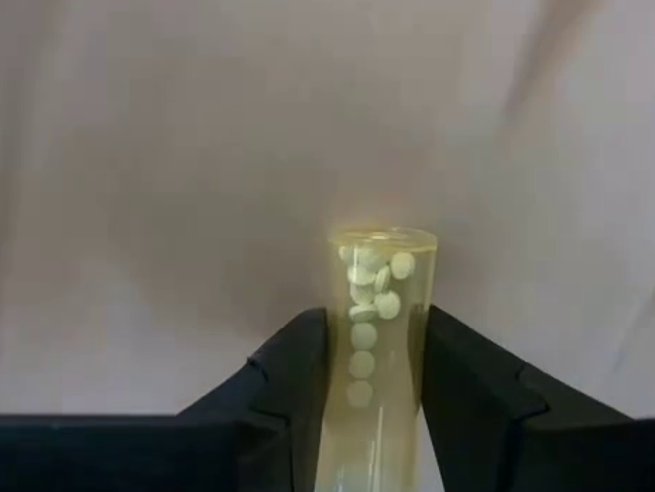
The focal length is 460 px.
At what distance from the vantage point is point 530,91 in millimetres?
105

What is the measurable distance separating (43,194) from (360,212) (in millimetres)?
64

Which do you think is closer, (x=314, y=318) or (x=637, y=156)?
(x=314, y=318)

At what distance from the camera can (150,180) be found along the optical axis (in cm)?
9.2

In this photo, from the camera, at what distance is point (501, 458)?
6.4 centimetres

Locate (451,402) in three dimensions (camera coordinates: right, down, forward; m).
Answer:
(0.022, 0.028, 0.081)

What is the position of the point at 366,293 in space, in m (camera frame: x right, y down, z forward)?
(0.008, 0.010, 0.094)

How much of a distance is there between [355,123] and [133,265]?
56mm

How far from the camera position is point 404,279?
0.094 meters

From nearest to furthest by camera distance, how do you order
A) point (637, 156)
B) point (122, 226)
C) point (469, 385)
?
point (469, 385) → point (122, 226) → point (637, 156)

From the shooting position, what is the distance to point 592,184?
118 mm

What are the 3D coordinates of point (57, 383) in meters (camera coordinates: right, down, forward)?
(-0.060, 0.031, 0.102)

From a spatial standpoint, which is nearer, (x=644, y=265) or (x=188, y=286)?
(x=188, y=286)

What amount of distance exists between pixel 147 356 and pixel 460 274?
0.079 m

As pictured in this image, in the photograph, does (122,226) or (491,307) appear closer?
(122,226)

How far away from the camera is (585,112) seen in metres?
0.110

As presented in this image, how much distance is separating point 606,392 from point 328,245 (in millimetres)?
111

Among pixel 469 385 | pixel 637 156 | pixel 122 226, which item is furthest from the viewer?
pixel 637 156

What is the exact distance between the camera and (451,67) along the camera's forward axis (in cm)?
9.8

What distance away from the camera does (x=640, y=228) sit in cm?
12.7

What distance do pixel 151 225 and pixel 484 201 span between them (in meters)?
0.077

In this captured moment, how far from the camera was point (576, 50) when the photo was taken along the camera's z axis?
10.4 cm
